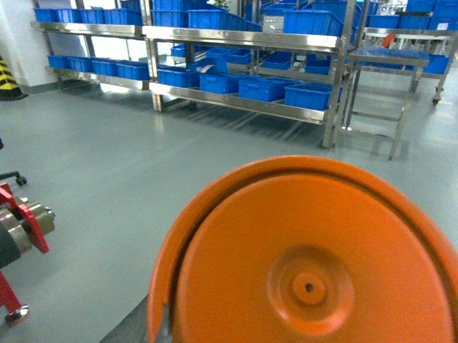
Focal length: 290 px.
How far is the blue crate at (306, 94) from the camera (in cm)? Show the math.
Actual span: about 35.5 cm
Opposite edges: (286, 92), (329, 97)
Apparent span = sqrt((329 - 286)^2 + (97 - 92)^2) = 43 px
Distance from the camera = focal length * actual span / apparent span = 290 * 35.5 / 43 = 239.4 cm
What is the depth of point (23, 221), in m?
0.487
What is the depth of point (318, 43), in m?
2.088
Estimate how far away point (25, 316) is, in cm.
116.7
